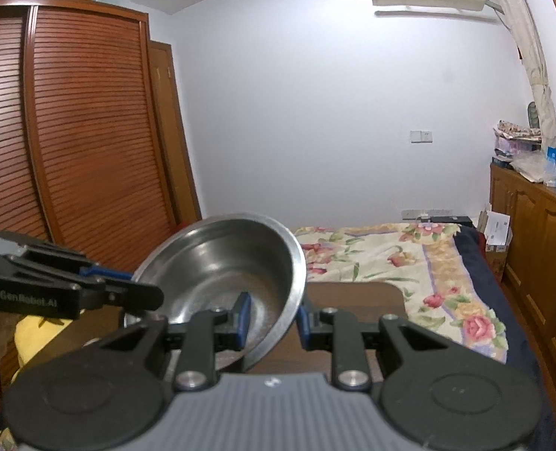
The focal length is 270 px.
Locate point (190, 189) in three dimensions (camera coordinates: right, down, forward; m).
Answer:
(-0.805, -0.340, 2.449)

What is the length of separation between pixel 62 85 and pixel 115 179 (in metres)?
0.52

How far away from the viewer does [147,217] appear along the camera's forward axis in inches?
51.29

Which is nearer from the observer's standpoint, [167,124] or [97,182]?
[97,182]

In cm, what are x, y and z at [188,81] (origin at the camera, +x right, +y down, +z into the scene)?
(-82.6, -135.2, 222.1)

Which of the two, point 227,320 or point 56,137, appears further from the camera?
point 56,137

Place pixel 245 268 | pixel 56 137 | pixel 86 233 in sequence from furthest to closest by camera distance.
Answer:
1. pixel 86 233
2. pixel 56 137
3. pixel 245 268

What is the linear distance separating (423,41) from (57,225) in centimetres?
247.4

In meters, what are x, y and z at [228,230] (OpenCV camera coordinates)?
(-0.037, 0.004, 0.205)

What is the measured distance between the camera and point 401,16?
1.49 metres

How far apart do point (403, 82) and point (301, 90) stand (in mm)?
798

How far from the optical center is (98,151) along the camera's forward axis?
39.01 inches

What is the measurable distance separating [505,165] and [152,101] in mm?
2299

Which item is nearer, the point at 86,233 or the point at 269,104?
the point at 86,233

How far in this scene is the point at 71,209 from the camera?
34.25 inches

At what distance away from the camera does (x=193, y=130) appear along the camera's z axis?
2381mm

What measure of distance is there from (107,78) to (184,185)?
4.698ft

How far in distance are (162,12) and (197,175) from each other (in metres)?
1.77

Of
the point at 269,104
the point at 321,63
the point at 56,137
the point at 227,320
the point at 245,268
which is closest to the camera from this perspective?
the point at 227,320

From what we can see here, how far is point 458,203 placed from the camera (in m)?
1.85

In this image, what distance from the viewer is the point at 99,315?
1.688 feet

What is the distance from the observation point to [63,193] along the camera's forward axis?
82.7 cm

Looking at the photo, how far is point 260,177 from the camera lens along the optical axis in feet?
7.67
